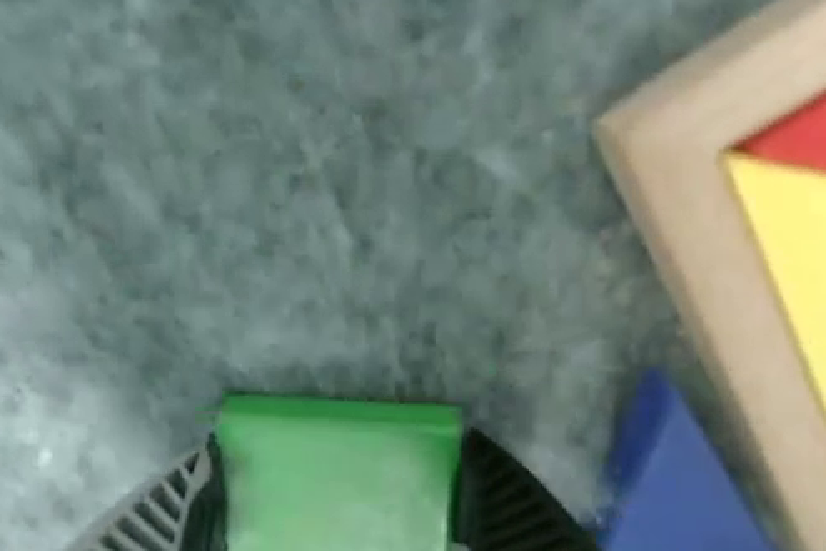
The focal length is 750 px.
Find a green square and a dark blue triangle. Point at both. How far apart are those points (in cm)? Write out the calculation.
Green square: at (337, 486), depth ≈ 10.9 cm
Dark blue triangle: at (683, 538), depth ≈ 11.6 cm
Difference across the image ≈ 5.4 cm
Depth difference = 11.6 - 10.9 = 0.7 cm
Straight-line distance = √(difference across the image² + depth difference²) = √(5.4² + 0.7²) = 5.4 cm
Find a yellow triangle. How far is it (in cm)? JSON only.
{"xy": [805, 212], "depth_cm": 9.1}
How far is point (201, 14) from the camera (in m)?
0.084
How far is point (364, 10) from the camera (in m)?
0.085
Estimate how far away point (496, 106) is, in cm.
9.1
